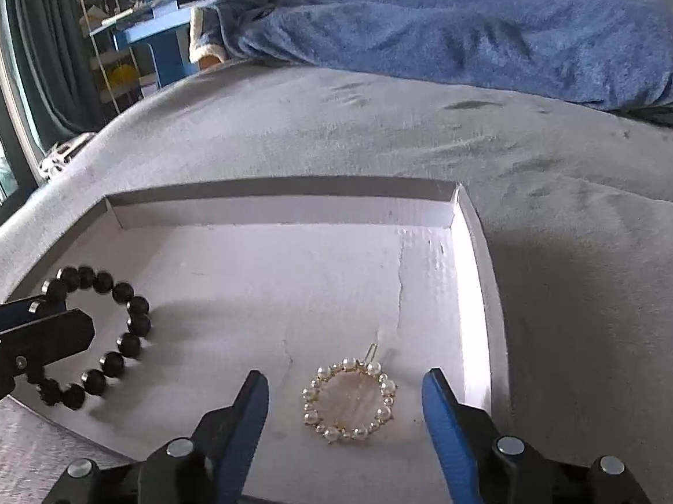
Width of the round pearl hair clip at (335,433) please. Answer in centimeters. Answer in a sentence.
For the round pearl hair clip at (335,433), the width is 4.0 cm.
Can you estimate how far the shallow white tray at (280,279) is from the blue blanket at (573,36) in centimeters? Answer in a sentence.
From the blue blanket at (573,36) to the shallow white tray at (280,279) it is 86.2 cm.
